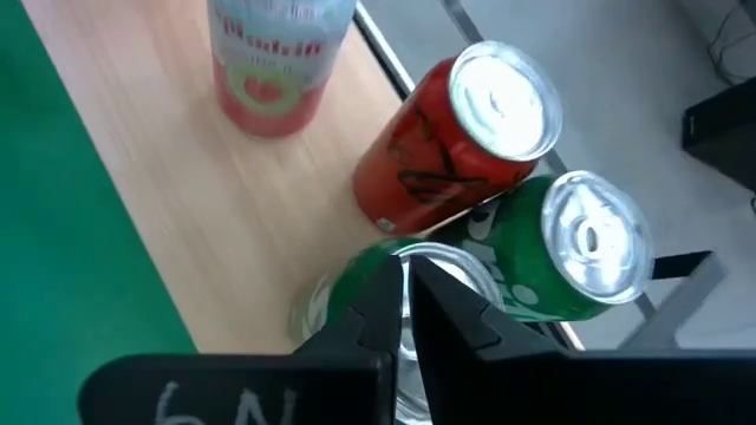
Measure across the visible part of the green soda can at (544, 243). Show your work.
Physical span ≈ 6.0 cm
Edges: (515, 189), (585, 319)
Apparent span = sqrt((585 - 515)^2 + (319 - 189)^2) = 148 px
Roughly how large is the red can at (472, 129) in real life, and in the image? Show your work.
Physical span ≈ 12.4 cm
Edges: (387, 230), (532, 60)
Apparent span = sqrt((532 - 387)^2 + (230 - 60)^2) = 223 px
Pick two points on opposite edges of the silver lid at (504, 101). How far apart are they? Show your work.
Physical span ≈ 5.5 cm
Edges: (459, 56), (551, 148)
Apparent span = sqrt((551 - 459)^2 + (148 - 56)^2) = 130 px
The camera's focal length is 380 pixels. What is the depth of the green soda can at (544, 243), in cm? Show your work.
Distance from the camera = focal length * physical span / apparent span = 380 * 6.0 / 148 = 15.4 cm
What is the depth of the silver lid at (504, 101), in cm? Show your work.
Distance from the camera = focal length * physical span / apparent span = 380 * 5.5 / 130 = 16.1 cm
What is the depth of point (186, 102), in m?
0.24
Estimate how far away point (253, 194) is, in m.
0.24
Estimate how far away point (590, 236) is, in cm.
15.2
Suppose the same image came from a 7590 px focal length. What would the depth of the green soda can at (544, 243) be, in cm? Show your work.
Distance from the camera = focal length * physical span / apparent span = 7590 * 6.0 / 148 = 307.7 cm
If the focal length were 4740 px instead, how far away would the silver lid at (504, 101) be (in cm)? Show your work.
Distance from the camera = focal length * physical span / apparent span = 4740 * 5.5 / 130 = 200.5 cm
